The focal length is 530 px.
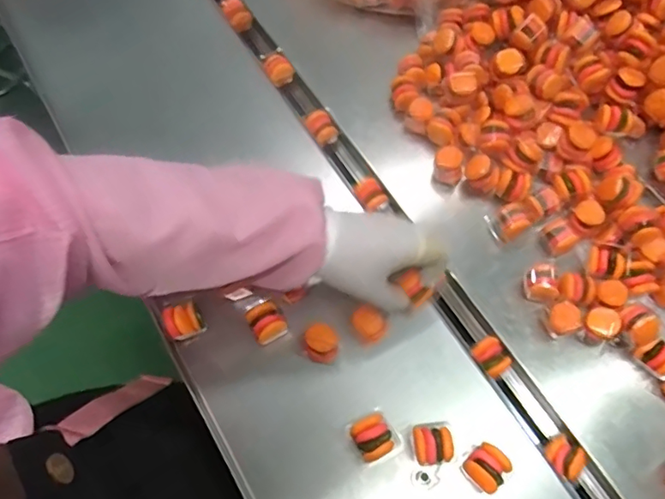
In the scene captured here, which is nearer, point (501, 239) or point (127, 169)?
point (127, 169)

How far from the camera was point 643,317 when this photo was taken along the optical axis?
1.534 feet

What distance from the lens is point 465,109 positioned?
586mm

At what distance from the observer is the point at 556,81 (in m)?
0.550

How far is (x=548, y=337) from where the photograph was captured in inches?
19.54

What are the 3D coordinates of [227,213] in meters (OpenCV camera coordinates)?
(-0.074, -0.025, 0.374)

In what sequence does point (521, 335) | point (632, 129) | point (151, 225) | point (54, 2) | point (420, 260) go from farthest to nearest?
1. point (54, 2)
2. point (632, 129)
3. point (521, 335)
4. point (420, 260)
5. point (151, 225)

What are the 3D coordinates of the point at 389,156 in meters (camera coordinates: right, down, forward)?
(0.063, -0.103, 0.588)

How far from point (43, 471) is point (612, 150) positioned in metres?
0.552

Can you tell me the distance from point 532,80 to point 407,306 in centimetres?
27.8

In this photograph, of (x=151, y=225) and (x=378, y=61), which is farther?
(x=378, y=61)

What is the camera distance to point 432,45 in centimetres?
60.0

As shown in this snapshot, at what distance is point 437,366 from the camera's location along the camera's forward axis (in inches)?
19.35

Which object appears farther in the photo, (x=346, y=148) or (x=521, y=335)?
(x=346, y=148)

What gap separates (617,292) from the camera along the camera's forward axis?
1.601 feet

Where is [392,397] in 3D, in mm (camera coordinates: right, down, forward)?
(56, 138, 496)

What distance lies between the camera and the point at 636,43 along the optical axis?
54.1 centimetres

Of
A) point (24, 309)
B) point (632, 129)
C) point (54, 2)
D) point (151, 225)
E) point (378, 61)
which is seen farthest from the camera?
point (54, 2)

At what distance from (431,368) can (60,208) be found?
336 mm

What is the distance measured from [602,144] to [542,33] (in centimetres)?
13.2

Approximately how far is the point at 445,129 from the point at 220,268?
0.995ft

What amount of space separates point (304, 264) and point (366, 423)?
147 mm

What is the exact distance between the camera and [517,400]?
486mm
